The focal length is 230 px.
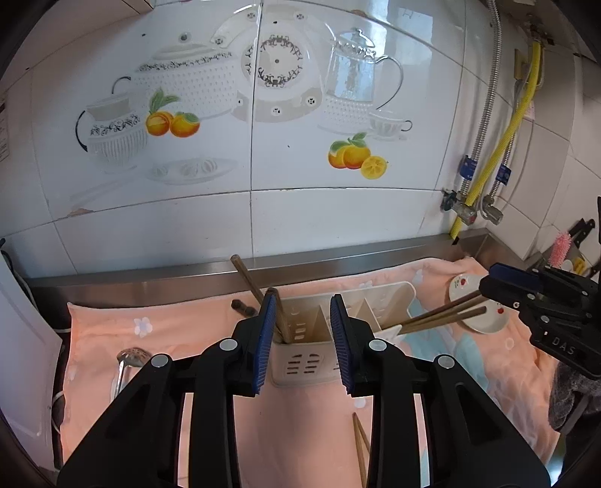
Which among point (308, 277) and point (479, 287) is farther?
point (308, 277)

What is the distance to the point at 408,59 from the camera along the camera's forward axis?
219 millimetres

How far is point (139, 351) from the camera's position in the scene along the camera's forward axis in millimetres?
267

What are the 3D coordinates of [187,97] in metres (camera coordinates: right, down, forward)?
(-0.124, -0.156, 0.189)

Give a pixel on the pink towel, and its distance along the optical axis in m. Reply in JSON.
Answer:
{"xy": [180, 330], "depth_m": 0.315}

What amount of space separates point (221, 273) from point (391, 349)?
11.21 inches

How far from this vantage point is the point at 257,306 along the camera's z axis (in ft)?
1.117

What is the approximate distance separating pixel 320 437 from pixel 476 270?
0.534 meters

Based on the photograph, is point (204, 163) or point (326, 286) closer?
point (204, 163)

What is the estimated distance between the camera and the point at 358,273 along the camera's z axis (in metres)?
0.404

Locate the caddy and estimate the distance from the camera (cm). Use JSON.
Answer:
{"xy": [343, 322], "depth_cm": 9.6}

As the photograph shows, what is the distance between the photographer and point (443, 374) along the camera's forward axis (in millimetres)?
57

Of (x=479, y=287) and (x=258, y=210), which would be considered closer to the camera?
(x=479, y=287)

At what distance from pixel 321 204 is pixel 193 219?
7.07 inches

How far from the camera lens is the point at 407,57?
21.7 centimetres

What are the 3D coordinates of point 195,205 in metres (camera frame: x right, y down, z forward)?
(-0.137, -0.047, 0.270)

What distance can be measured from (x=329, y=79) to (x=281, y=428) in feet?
1.466

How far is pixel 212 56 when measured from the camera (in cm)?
17.0

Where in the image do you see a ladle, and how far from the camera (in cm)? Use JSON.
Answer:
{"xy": [126, 360], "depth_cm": 23.6}

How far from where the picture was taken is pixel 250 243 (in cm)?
33.2
